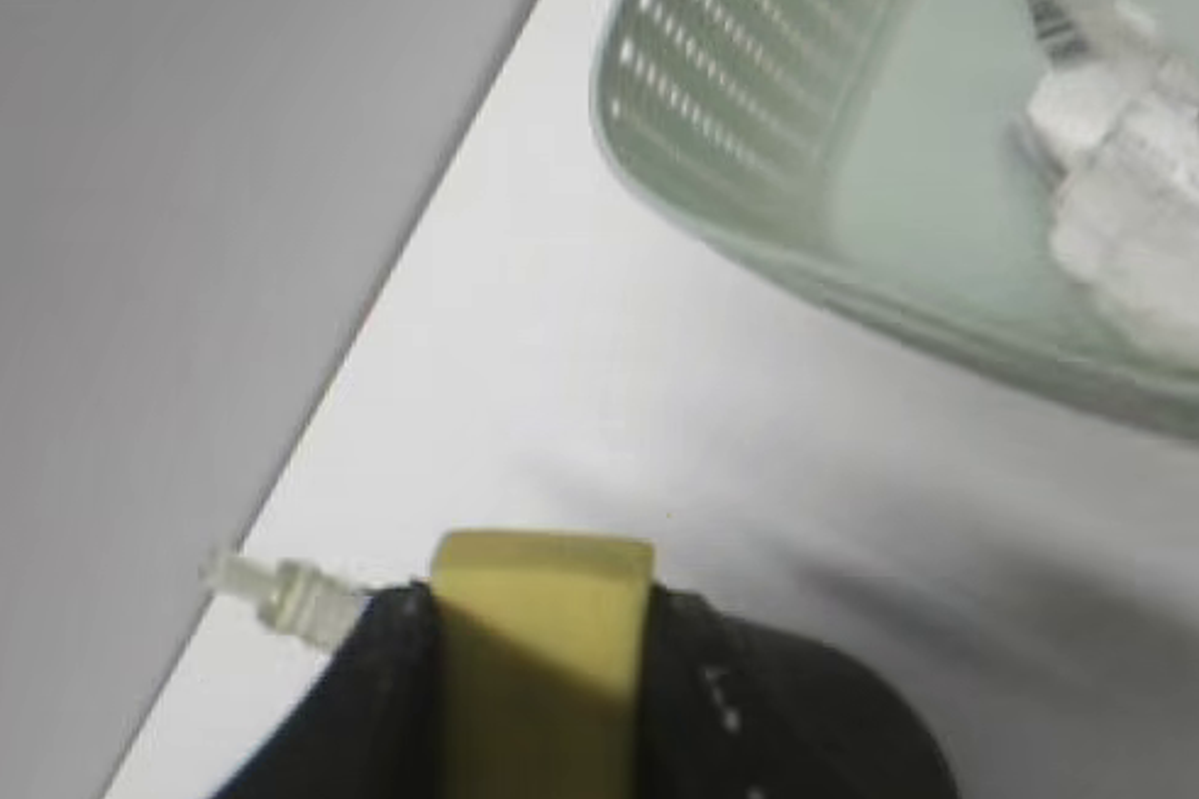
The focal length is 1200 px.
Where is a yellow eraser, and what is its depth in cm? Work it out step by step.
Position in the image: (536, 753)
Edge pixels: (446, 708), (634, 717)
Apparent span = √((634 - 446)² + (717 - 708)²) = 188 px
Real span ≈ 1.7 cm
Depth = focal length × real span / apparent span = 1200 × 1.7 / 188 = 10.9 cm
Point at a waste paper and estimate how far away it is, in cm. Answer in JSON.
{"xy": [1170, 208], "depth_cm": 24.3}
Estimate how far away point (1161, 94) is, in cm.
25.3
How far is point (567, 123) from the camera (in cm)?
34.2
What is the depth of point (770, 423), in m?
0.285
